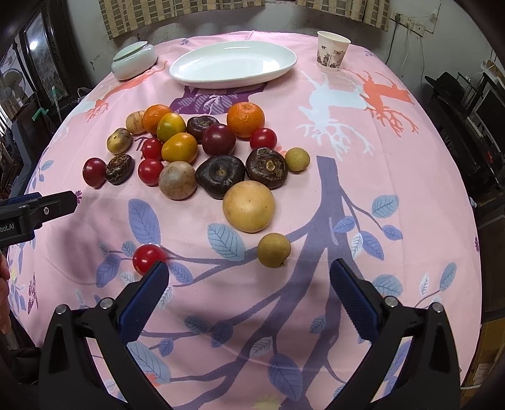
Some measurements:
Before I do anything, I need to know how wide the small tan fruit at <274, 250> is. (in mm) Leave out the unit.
27

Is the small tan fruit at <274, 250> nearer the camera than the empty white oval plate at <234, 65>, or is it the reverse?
small tan fruit

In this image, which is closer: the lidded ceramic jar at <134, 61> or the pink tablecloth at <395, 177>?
pink tablecloth

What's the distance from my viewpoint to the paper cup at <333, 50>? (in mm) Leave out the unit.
269

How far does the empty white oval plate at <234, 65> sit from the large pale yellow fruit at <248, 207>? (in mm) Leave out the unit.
345

